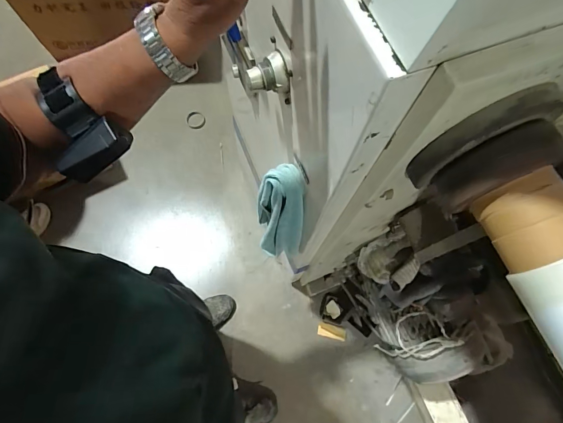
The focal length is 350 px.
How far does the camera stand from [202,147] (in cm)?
155.7

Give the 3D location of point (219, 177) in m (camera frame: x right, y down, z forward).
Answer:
(-0.268, -0.144, 1.511)

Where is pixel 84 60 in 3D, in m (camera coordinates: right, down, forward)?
(-0.185, -0.142, 0.330)

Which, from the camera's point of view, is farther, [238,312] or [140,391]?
[238,312]

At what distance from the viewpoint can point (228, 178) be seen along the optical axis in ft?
4.909

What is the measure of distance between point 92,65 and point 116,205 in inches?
49.07

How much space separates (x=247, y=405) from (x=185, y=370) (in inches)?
38.89

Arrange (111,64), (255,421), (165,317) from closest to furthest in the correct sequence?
(111,64) → (165,317) → (255,421)

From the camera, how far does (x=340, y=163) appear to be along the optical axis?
0.407m

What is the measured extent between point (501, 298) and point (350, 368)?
21.86 inches

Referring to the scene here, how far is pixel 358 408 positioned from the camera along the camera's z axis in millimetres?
1219

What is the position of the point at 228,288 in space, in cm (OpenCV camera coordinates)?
(-20.0, 29.1, 133.6)

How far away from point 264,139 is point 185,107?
38.7 centimetres

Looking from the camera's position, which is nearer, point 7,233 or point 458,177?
point 7,233

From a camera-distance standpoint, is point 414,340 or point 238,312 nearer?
point 414,340

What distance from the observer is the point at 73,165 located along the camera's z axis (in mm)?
332

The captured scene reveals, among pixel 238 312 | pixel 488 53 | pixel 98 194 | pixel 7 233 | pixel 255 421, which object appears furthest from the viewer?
pixel 98 194

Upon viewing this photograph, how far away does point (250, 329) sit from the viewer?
1.313m

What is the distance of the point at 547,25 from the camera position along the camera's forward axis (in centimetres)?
27.1

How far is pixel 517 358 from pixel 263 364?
932mm

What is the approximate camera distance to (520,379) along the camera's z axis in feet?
4.152

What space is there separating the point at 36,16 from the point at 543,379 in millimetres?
2314

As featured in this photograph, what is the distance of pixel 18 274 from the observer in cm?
22.6
